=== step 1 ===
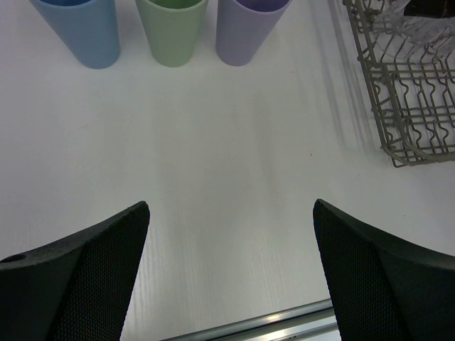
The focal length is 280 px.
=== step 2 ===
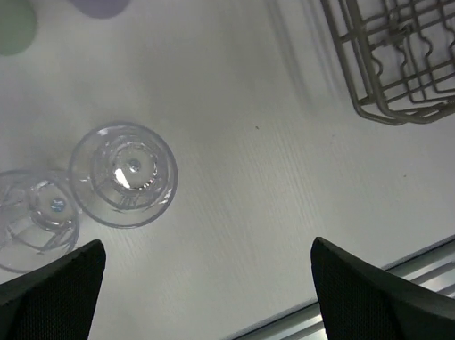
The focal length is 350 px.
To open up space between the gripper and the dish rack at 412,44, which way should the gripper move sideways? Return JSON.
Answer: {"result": "left"}
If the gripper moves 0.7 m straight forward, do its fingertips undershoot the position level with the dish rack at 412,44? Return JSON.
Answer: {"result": false}
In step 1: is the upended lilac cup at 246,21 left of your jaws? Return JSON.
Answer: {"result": false}
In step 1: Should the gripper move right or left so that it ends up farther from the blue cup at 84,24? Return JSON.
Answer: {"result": "right"}
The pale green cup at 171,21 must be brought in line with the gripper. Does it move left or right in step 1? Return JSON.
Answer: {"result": "right"}
